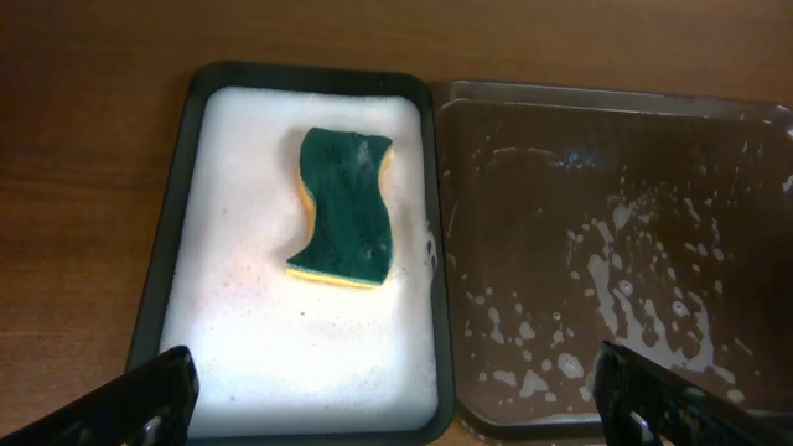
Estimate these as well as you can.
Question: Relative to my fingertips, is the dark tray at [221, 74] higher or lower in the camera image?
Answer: Higher.

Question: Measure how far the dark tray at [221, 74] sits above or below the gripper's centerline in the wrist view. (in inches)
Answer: Up: 1.5 inches.

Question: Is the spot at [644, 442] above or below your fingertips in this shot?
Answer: Below.

